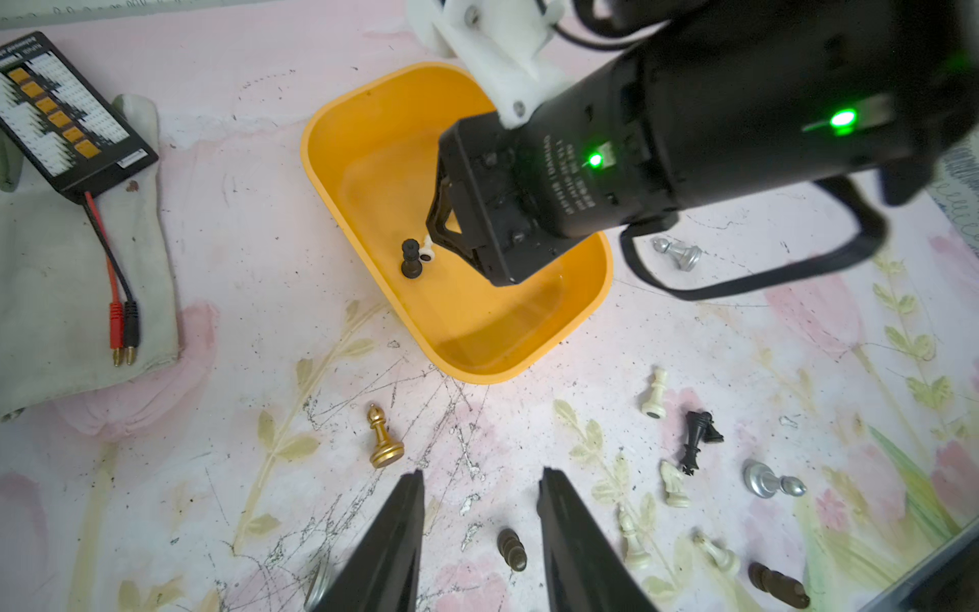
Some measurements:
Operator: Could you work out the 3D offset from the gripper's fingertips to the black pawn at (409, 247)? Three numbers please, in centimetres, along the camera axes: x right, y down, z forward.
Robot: (-5.7, -8.7, 17.1)
